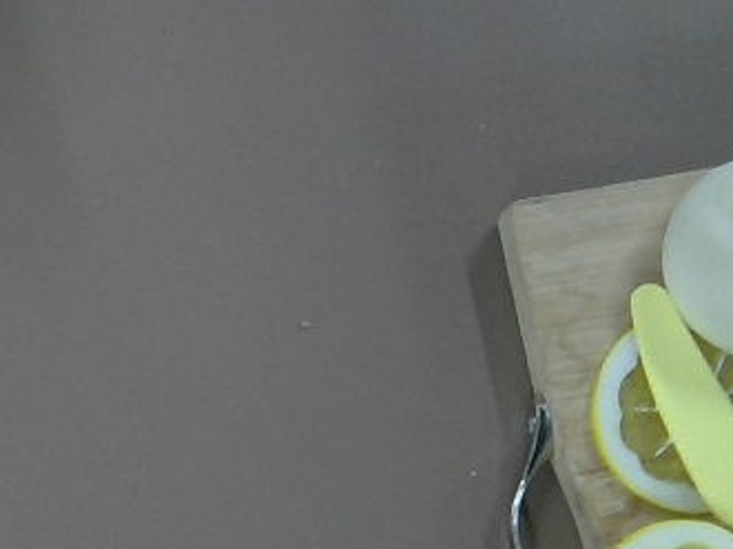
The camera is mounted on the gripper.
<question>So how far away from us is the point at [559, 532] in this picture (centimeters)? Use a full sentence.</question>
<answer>Seen from the camera, the point at [559, 532] lies at a depth of 32.2 cm.</answer>
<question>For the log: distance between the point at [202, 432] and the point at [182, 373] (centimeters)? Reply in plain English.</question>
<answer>Straight-line distance, the point at [202, 432] to the point at [182, 373]: 2.0 cm.</answer>
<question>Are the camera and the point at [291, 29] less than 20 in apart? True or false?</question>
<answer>True.</answer>
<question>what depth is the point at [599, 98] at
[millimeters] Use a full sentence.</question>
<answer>The depth of the point at [599, 98] is 356 mm.</answer>
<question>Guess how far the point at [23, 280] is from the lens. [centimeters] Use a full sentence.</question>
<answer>The estimated depth of the point at [23, 280] from the camera is 31.9 cm.</answer>
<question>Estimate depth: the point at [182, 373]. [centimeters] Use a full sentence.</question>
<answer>The range from the camera to the point at [182, 373] is 31.9 cm.</answer>
